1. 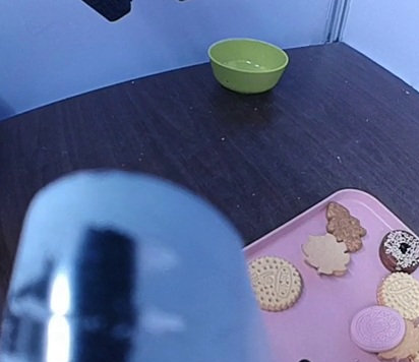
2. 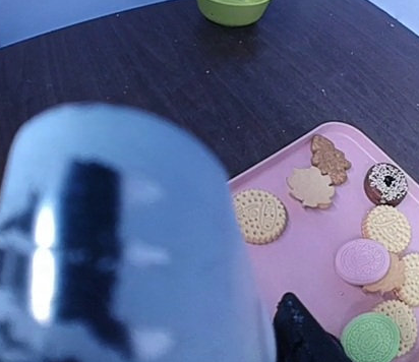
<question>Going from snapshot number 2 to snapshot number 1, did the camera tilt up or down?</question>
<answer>up</answer>
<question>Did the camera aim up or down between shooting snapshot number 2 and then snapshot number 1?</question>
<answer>up</answer>
